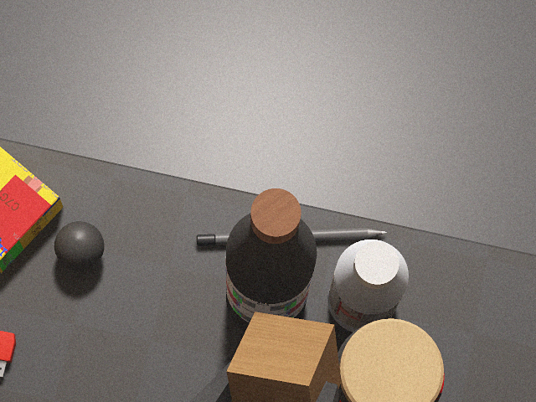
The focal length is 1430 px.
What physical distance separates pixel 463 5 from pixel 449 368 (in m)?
1.09

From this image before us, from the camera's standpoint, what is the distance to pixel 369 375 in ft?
3.01

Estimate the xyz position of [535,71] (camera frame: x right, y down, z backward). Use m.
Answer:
(0.380, -0.184, -2.033)

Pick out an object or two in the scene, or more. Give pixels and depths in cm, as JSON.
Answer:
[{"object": "cube", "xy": [283, 360], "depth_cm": 84.8}]

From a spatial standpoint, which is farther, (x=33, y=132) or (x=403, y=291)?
(x=33, y=132)

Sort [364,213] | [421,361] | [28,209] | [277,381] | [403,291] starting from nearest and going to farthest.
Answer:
[277,381], [421,361], [403,291], [28,209], [364,213]

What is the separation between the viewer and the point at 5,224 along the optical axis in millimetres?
1057

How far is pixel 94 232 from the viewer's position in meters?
1.05

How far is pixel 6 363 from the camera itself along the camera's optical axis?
1.05 meters

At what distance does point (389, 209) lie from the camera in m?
1.97

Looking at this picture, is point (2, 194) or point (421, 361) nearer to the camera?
point (421, 361)

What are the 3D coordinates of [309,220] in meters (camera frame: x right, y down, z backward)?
(0.032, 0.015, -1.093)

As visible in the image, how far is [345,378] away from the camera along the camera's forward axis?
918 millimetres

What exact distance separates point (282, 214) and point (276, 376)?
3.76 inches

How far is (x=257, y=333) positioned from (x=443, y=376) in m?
0.14

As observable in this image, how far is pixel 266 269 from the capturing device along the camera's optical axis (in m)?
0.91

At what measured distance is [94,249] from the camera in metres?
1.05

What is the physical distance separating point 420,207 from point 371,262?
1014mm
